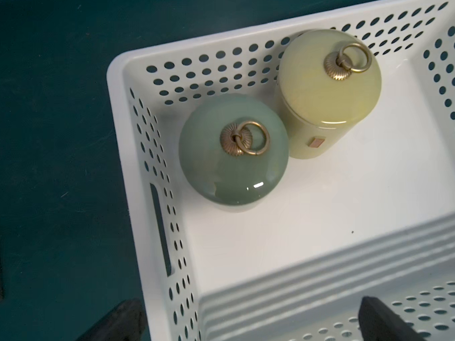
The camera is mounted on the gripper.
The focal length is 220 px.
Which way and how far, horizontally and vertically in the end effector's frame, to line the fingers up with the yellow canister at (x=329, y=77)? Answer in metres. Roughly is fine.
0.06 m right, 0.07 m up.

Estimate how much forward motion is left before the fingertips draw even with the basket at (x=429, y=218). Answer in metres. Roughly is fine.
0.13 m.

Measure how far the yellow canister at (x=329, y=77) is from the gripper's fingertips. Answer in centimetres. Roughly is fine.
15 cm.

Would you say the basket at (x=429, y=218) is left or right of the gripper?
Right.

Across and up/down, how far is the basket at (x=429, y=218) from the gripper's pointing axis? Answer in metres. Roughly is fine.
0.19 m right, 0.06 m down.

